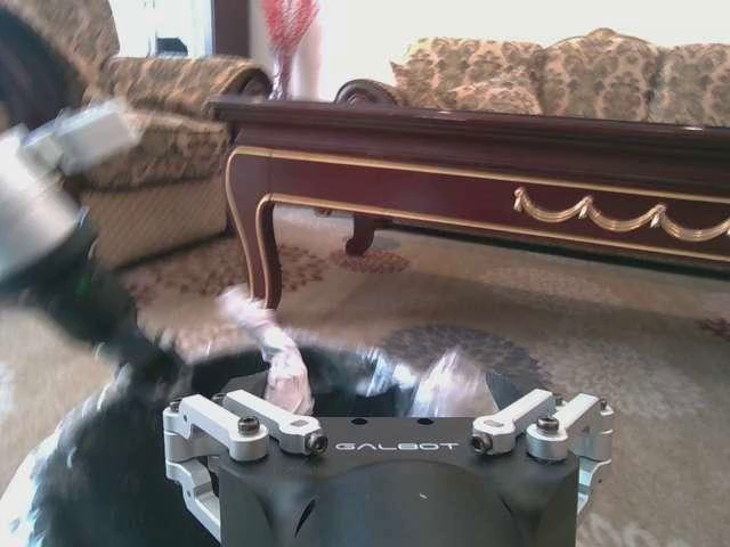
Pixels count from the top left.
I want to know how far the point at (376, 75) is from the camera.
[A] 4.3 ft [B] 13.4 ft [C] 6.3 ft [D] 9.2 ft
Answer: [D]
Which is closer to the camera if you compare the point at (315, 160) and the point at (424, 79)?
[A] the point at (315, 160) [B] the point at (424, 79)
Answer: [A]
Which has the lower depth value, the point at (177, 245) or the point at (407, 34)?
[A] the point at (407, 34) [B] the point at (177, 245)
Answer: [B]
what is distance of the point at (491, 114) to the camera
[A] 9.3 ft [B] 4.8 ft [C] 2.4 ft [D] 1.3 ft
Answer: [C]
